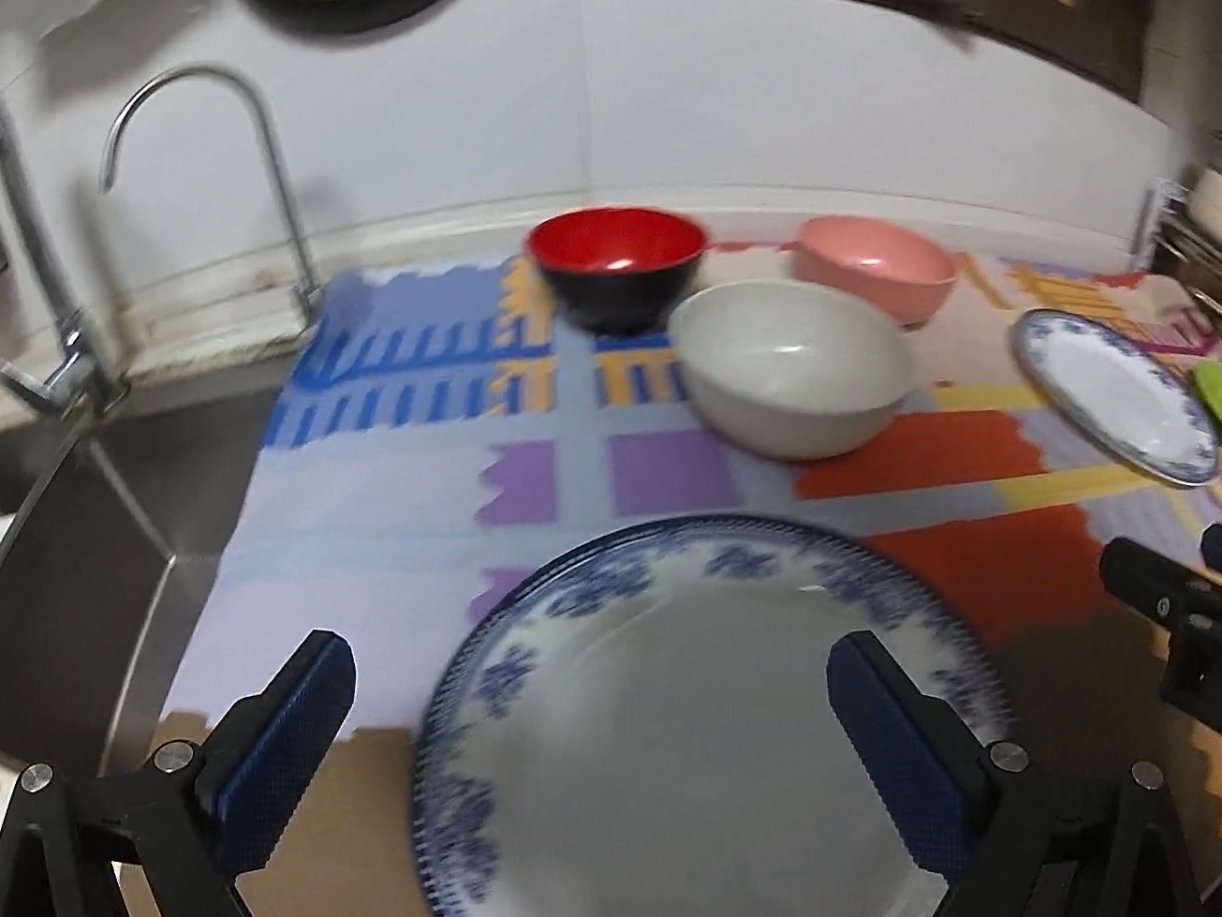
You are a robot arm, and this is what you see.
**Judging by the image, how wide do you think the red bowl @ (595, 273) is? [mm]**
I'd say 86 mm.

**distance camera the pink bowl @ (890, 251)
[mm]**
Looks like 383 mm.

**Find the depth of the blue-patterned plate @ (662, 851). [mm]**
147 mm or so.

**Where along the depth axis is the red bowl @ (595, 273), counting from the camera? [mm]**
Roughly 298 mm from the viewpoint.

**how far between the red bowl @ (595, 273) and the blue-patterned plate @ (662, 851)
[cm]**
Close to 27.0 cm.

